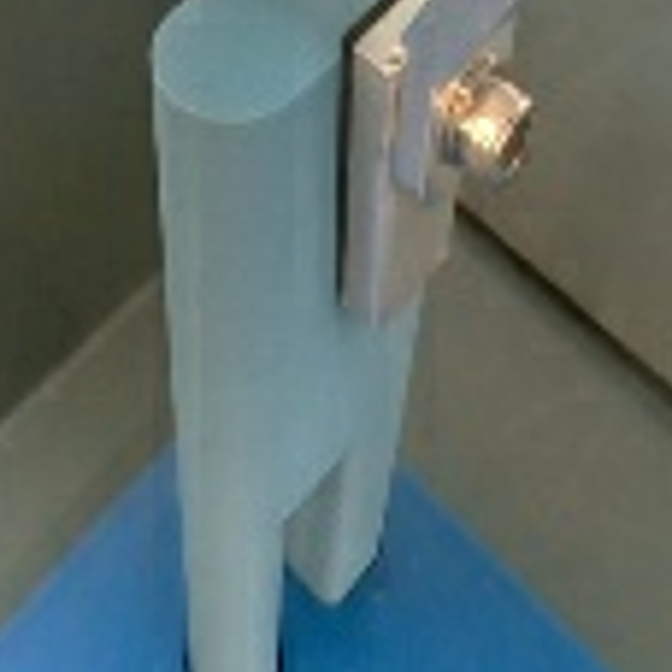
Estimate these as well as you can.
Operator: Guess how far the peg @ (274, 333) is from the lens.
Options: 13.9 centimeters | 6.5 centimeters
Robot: 13.9 centimeters
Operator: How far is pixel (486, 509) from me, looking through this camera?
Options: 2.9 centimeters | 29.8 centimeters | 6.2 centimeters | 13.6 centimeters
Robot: 29.8 centimeters
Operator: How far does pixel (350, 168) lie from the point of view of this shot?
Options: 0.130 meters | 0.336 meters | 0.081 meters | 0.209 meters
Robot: 0.130 meters
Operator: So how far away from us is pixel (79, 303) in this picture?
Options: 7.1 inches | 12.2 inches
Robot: 12.2 inches
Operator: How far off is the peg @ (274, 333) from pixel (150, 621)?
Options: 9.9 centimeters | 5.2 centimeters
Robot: 9.9 centimeters
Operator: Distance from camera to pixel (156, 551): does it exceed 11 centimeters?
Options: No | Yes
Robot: Yes
